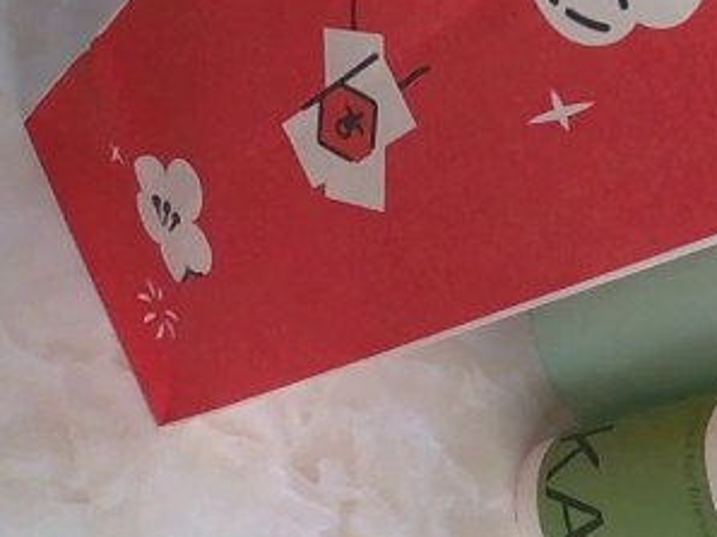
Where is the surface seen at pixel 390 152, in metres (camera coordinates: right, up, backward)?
(0.006, 0.024, -0.199)

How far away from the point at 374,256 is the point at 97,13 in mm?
172

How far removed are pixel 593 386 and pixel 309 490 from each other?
0.149 metres

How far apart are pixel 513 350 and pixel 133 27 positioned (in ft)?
0.776

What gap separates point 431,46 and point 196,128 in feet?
0.250

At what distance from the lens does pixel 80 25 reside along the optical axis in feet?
1.049

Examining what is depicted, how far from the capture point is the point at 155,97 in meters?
0.243

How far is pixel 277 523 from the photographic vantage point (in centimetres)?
31.8

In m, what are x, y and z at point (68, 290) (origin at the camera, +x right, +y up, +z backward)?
(-0.091, -0.007, -0.292)

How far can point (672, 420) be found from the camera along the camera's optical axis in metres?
0.343

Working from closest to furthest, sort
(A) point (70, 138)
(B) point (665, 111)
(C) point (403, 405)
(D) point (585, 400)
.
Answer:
(B) point (665, 111)
(A) point (70, 138)
(C) point (403, 405)
(D) point (585, 400)

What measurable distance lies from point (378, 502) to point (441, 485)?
1.29 inches

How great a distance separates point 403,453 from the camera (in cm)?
36.2

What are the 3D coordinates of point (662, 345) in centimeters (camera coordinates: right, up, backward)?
(12.0, -3.1, -38.9)

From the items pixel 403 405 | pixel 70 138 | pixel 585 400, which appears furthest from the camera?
pixel 585 400

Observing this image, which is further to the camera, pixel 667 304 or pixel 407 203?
pixel 667 304

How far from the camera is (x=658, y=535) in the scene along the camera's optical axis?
33.6cm

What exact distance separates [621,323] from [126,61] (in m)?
0.241

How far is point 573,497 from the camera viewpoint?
365mm

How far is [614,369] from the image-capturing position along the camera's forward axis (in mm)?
409

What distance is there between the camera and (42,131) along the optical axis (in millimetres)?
289

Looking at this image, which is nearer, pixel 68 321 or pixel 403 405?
pixel 68 321
